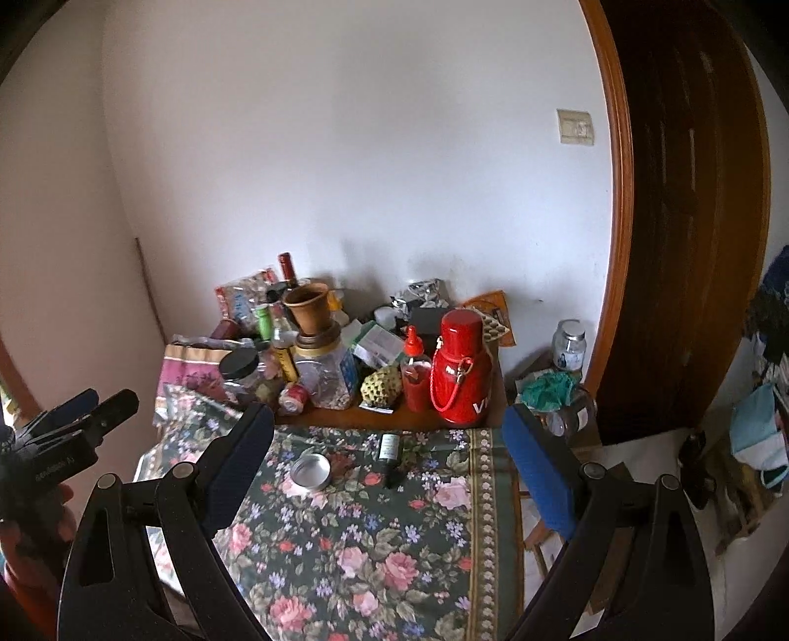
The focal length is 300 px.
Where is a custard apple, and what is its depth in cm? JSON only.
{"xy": [380, 386], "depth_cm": 56.5}
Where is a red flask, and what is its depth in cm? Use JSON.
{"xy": [461, 370], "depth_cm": 44.7}
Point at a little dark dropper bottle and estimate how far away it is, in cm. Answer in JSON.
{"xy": [390, 453], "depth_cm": 44.8}
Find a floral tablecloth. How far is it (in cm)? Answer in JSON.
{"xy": [374, 542], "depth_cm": 34.7}
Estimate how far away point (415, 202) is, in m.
0.672
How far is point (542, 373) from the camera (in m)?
0.725
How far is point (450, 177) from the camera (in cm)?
62.9
